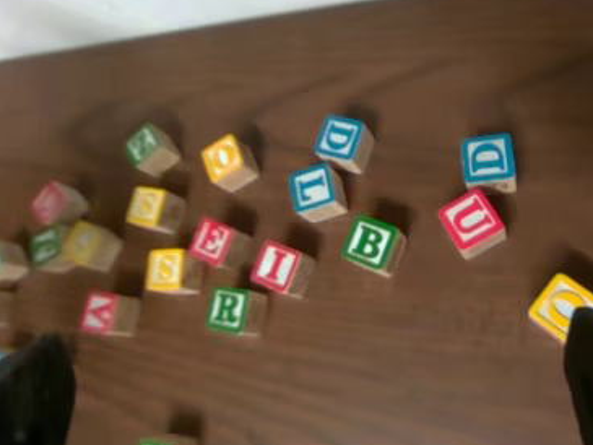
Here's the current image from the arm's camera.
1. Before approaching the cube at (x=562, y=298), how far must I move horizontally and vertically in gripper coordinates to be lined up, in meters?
Right by 0.142 m, then down by 0.112 m.
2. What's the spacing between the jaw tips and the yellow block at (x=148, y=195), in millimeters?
352 mm.
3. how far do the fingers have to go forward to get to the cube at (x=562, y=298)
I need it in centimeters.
16.5 cm.
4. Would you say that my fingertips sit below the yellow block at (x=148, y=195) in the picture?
Yes.
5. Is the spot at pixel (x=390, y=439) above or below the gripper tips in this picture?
Below.
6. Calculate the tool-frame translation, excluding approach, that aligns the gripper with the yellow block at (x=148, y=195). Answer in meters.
Left by 0.127 m, then down by 0.120 m.
